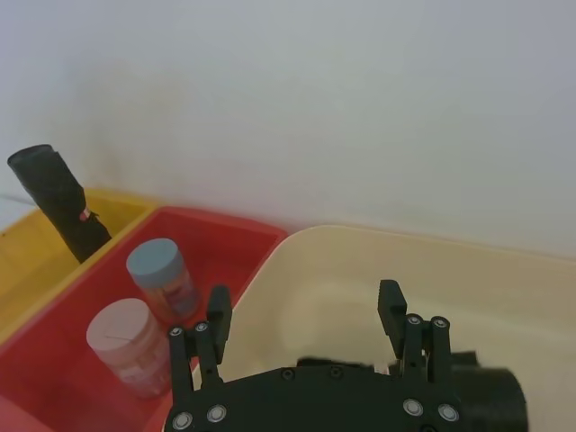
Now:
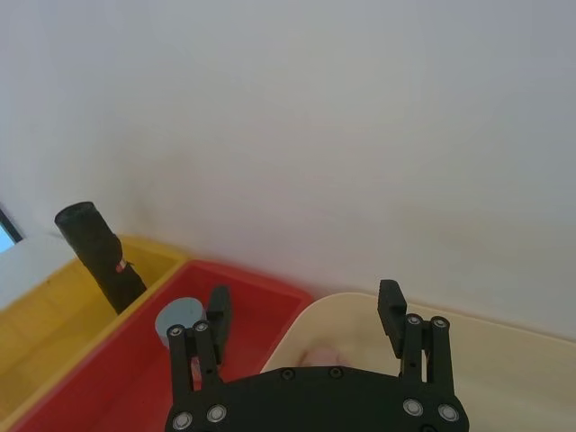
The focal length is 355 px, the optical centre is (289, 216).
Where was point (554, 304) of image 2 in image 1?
[517, 215]
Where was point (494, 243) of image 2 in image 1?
[464, 157]
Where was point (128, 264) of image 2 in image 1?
[92, 214]
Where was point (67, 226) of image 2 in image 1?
[22, 168]
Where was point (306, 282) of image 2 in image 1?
[279, 223]
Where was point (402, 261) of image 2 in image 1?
[375, 188]
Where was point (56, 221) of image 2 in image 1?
[9, 163]
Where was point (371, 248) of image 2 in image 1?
[344, 178]
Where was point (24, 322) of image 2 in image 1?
out of view
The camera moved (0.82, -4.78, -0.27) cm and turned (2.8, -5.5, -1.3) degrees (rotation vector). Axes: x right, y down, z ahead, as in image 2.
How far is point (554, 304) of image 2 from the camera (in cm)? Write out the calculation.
In image 1: (517, 215)
Lens distortion: small
Corrected for the turn = (517, 215) rotated by (-2.8, 5.5, 1.3) degrees = (569, 239)
Shift in y = 239 - 304 = -65 px
Pixels from centre = 239 - 216 = 23 px
Depth = (focal length · move down - pixels from centre · move ahead) / shift = (355 · (-4.78) - 23 · (-0.27)) / (-65) = (-1696.9 - (-6.21)) / (-65) = -1690.69 / (-65) = 26.0 cm
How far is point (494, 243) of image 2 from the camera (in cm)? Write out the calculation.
In image 1: (464, 157)
Lens distortion: small
Corrected for the turn = (464, 157) rotated by (-2.8, 5.5, 1.3) degrees = (508, 177)
Shift in y = 177 - 243 = -66 px
Pixels from centre = 177 - 216 = -39 px
Depth = (focal length · move down - pixels from centre · move ahead) / shift = (355 · (-4.78) - (-39) · (-0.27)) / (-66) = (-1696.9 - 10.53) / (-66) = -1707.43 / (-66) = 25.9 cm
